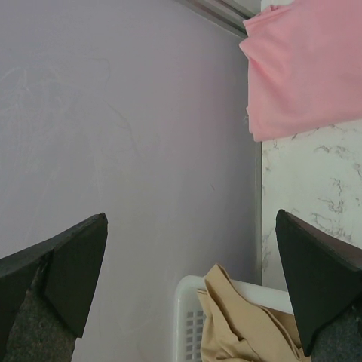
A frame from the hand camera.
1. How far forward is the pale pink t-shirt located at column 333, row 60, measured from the fingertips along where the gripper points, in centimeters?
about 23.2 cm
2. which way to nudge the arm for the pale pink t-shirt located at column 333, row 60, left or right
right
